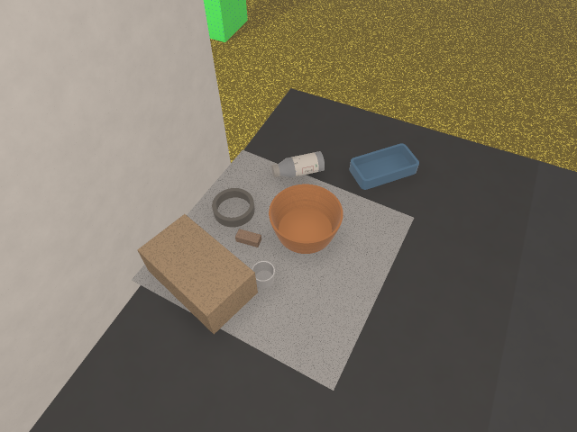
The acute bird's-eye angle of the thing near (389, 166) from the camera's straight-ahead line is 69 degrees.
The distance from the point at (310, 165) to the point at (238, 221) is 21.9 cm.
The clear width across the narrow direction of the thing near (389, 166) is 6.7 cm.
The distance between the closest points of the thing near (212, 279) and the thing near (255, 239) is 5.4 cm.
